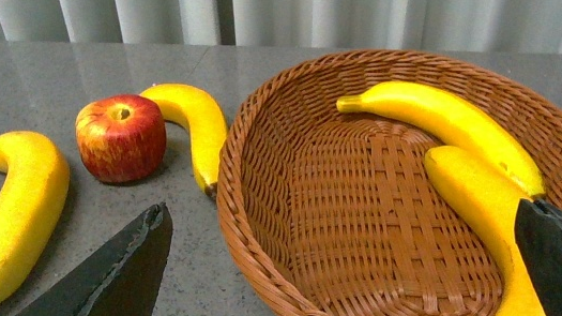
Query: Is the apple at (120, 128) too wide to fit between gripper fingers that open to 3 cm? Yes or no?
Result: Yes
Query: To end up at the wicker basket at (339, 231), should the apple at (120, 128) be nudged left or right?
Result: Right
Query: If the robot picked up the wicker basket at (339, 231), would it need to carry it left or right to reach the long basket banana at (460, 124)?
Result: Right
Query: Which direction on screen, down or up, brings the wicker basket at (339, 231) to the long basket banana at (460, 124)?
Result: Up
Query: To bring the wicker basket at (339, 231) over to the apple at (120, 128), does the robot need to move it down or up in the image?
Result: Up
